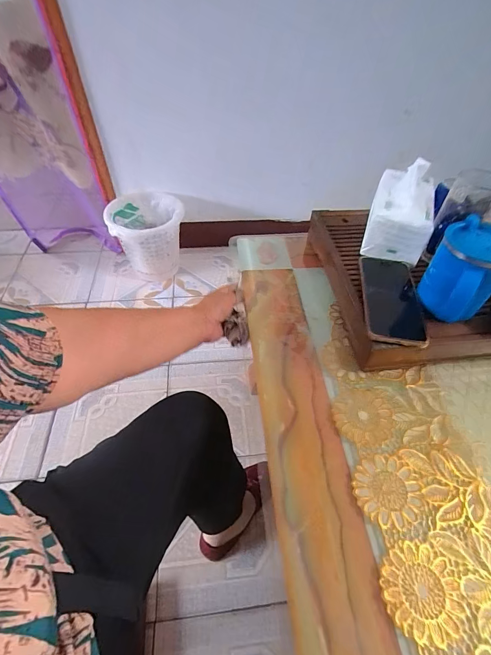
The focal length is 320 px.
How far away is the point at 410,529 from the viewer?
331 millimetres

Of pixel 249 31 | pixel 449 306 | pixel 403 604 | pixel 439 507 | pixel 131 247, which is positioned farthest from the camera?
pixel 131 247

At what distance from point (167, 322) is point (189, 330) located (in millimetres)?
36

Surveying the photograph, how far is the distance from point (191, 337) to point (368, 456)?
0.275 m

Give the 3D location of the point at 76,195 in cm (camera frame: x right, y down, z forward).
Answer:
(-67.4, -52.6, 132.8)

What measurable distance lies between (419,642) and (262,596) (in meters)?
0.475

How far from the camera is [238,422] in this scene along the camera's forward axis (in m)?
0.899

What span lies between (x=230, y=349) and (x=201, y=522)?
1.794ft

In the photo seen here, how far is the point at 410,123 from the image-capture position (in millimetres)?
883

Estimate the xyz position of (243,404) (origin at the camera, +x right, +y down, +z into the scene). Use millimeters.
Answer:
(-4, 226, 943)

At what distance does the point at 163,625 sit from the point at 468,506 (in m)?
0.622

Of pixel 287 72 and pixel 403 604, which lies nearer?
pixel 403 604

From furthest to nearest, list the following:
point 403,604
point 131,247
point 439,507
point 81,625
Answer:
point 131,247
point 439,507
point 403,604
point 81,625

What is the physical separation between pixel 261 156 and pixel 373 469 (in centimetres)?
95.6

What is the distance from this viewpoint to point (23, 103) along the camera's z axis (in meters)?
0.994

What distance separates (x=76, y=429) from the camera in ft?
2.842

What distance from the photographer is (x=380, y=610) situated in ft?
0.961

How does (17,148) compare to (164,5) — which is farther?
(17,148)

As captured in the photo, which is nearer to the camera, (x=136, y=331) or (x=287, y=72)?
(x=136, y=331)

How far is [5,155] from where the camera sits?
116.7cm

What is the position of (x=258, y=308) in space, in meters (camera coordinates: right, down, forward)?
(0.022, -0.030, 0.543)

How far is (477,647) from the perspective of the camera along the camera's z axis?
0.891 ft

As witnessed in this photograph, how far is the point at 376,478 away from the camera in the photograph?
362 millimetres
